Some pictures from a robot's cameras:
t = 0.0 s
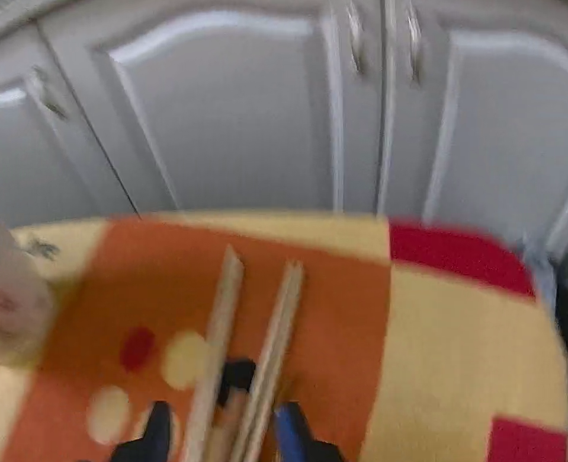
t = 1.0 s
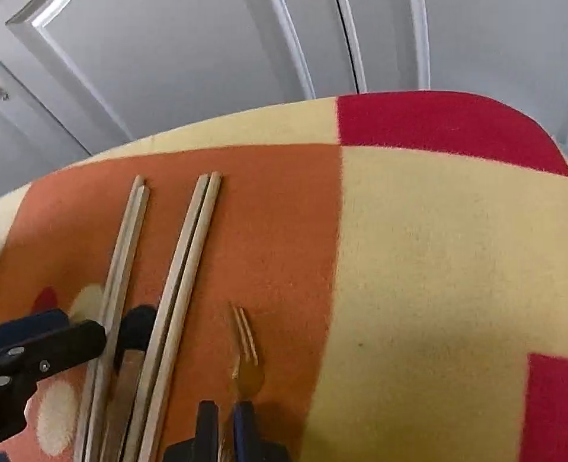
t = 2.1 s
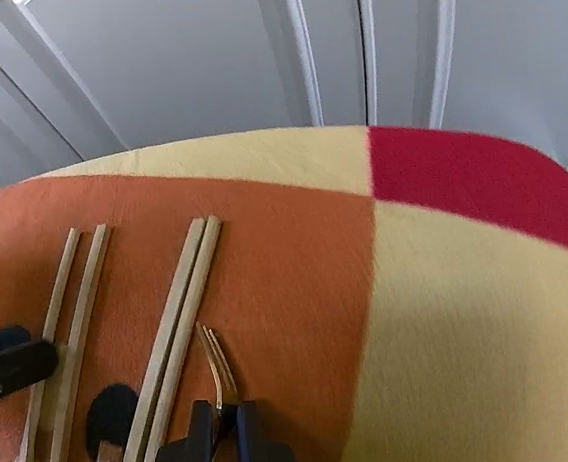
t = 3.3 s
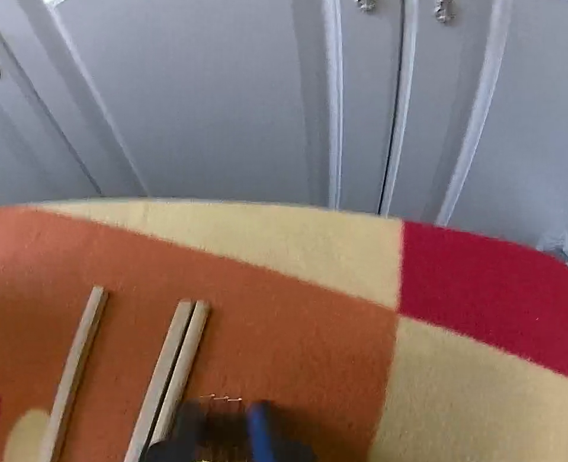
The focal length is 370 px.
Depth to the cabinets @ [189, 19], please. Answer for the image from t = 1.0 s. Estimated at 38.9 cm.
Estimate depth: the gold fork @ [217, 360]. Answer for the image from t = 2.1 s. I'd estimate 12.6 cm.
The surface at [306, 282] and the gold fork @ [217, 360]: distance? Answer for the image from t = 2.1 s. roughly 4.5 cm
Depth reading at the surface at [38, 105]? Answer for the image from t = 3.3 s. Looks like 41.1 cm.
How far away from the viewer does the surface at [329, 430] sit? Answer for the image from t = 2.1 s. It's 10.9 cm away.
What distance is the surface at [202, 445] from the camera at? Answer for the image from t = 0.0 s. 18.7 cm.
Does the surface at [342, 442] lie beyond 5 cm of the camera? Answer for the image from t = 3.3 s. Yes
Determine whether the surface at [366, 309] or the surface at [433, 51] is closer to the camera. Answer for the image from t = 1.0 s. The surface at [366, 309] is the nearer one.
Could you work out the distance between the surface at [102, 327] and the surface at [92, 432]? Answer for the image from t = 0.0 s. Looks like 8.6 cm.
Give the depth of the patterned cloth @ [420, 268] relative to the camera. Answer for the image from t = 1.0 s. It's roughly 14.5 cm from the lens.
